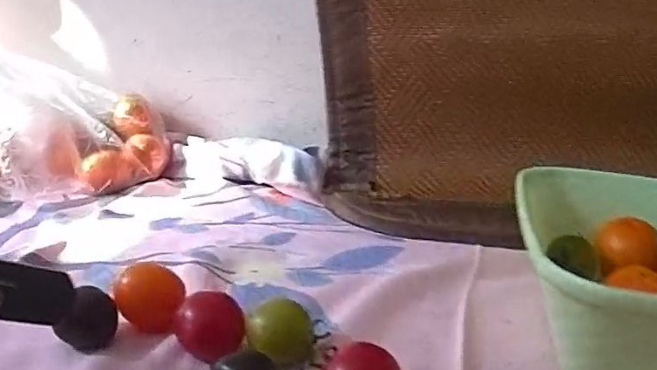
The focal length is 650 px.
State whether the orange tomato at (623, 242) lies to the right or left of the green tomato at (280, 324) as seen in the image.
right
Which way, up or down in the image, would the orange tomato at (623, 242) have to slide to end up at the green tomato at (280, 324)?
down
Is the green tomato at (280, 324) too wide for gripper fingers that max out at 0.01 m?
yes
